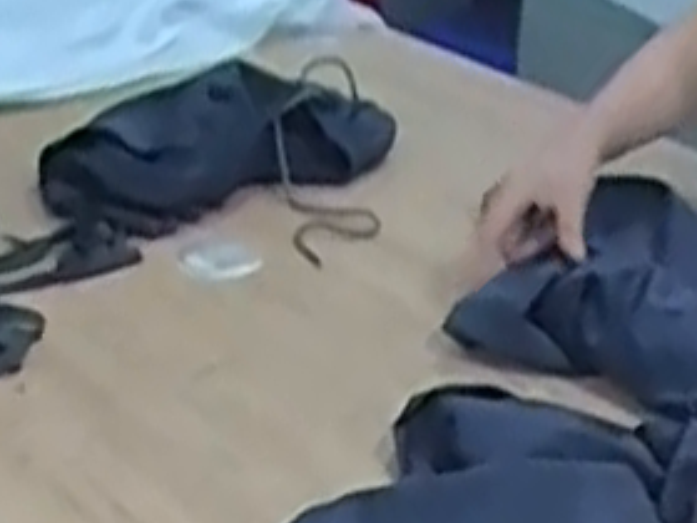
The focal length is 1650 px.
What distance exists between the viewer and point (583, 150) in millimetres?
1178

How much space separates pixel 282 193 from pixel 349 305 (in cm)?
20.2

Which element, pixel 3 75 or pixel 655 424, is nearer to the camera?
pixel 655 424

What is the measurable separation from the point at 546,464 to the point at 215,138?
50.9cm

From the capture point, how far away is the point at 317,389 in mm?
1084

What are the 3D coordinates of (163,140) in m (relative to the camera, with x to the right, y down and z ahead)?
(-0.148, -0.096, 1.314)

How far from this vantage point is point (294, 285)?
120.0 cm

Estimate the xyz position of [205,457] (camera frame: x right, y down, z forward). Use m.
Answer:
(-0.089, 0.121, 1.018)

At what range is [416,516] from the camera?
89.3 cm

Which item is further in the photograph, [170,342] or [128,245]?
[128,245]

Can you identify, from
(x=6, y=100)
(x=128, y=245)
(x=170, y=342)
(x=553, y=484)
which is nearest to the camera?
(x=553, y=484)

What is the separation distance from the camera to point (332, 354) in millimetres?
1116

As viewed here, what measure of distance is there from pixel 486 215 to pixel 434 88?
0.226 m

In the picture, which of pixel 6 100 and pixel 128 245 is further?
pixel 6 100

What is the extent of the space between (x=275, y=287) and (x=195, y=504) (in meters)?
0.250

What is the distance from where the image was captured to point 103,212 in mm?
1240

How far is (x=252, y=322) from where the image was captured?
1151 millimetres

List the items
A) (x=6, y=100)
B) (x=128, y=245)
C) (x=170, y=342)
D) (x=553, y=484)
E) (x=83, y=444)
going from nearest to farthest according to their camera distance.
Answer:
(x=553, y=484), (x=83, y=444), (x=170, y=342), (x=128, y=245), (x=6, y=100)

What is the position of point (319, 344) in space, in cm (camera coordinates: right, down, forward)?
(-2.0, 5.7, 112.5)

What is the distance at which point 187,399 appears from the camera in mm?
1071

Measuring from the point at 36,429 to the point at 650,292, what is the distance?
40.6 centimetres

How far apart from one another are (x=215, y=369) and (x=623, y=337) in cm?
26.7

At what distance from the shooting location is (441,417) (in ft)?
3.244
